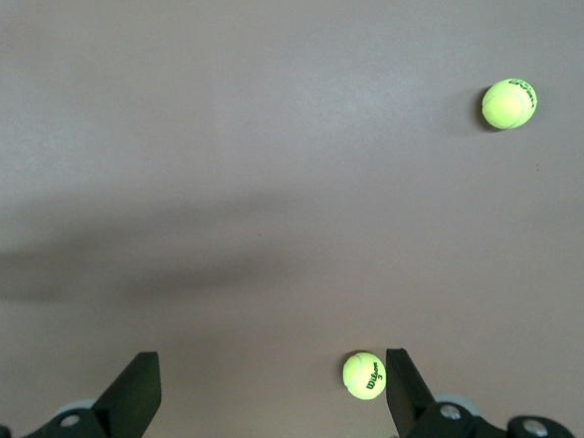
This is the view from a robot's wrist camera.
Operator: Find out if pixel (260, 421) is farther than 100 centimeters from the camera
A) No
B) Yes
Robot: A)
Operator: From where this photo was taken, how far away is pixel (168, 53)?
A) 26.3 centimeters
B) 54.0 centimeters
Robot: B)
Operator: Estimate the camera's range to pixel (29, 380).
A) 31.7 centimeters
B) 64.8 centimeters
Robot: B)
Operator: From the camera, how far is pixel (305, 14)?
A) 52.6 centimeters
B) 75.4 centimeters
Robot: A)
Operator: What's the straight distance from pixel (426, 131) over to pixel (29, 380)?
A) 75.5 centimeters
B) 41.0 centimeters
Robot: A)
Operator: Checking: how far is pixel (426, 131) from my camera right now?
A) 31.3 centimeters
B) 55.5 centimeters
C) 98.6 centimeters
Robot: B)
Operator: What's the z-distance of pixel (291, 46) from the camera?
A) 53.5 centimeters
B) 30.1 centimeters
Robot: A)
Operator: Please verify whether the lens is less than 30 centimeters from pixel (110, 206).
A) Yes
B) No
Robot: B)
